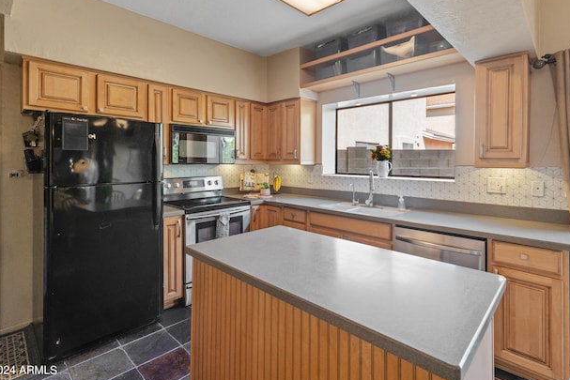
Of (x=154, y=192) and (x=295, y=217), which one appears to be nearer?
(x=154, y=192)

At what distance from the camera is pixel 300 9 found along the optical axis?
2261 mm

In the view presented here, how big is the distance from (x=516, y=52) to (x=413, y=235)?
4.80ft

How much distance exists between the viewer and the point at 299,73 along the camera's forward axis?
3571mm

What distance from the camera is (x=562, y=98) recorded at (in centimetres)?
206

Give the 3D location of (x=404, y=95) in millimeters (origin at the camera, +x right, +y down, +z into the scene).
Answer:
(1218, -968, 3111)

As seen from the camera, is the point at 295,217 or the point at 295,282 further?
the point at 295,217

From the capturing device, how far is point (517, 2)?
4.73 feet

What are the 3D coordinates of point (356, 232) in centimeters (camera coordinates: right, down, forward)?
(65, 38, 278)

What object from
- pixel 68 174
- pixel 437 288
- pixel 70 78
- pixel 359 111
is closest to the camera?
pixel 437 288

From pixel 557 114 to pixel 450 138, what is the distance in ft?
3.57

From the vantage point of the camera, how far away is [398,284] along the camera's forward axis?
109cm

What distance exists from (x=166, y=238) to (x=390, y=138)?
8.18ft

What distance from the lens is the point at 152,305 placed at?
2605 millimetres

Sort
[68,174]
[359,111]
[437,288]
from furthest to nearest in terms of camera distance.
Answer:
[359,111] > [68,174] > [437,288]

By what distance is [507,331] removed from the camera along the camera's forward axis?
1.96 meters

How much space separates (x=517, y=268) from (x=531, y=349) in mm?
492

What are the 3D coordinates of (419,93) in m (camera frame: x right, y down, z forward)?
(1.32, -0.95, 3.00)

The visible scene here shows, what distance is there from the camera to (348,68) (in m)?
3.13

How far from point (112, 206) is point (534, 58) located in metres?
3.29

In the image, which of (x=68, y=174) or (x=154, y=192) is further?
(x=154, y=192)

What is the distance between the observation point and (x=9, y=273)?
2.58 meters

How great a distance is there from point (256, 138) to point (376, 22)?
1.85 metres
